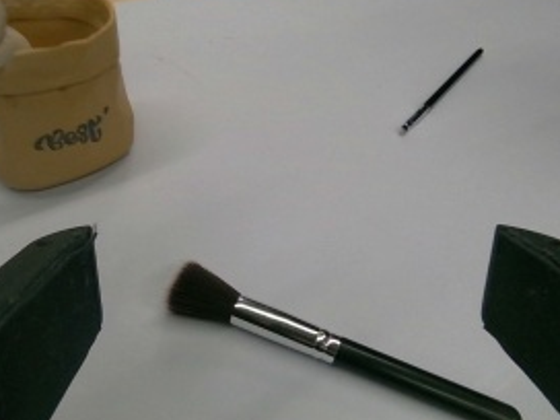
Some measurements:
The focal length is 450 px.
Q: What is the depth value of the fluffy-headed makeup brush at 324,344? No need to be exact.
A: I'd estimate 19 cm.
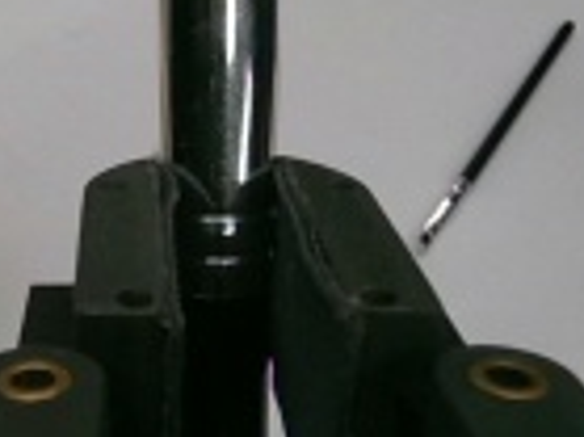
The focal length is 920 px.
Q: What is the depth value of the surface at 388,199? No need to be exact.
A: I'd estimate 33 cm.
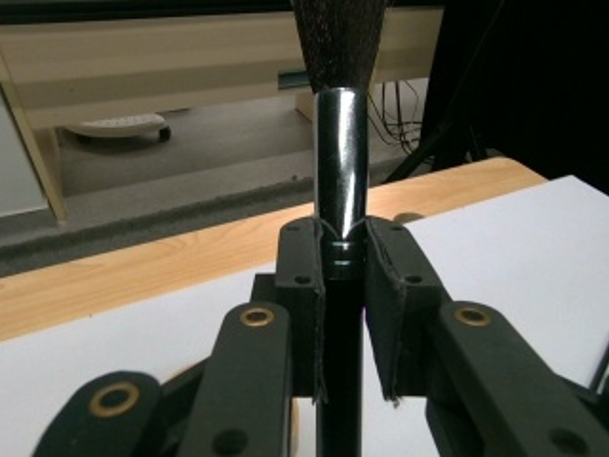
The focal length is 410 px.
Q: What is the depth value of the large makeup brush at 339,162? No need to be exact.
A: I'd estimate 9 cm.
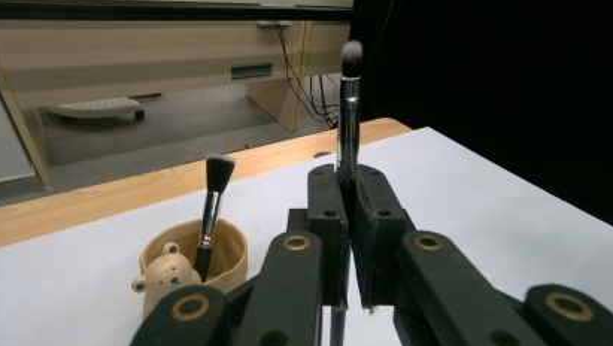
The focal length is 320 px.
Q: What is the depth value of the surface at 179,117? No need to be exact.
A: I'd estimate 185 cm.
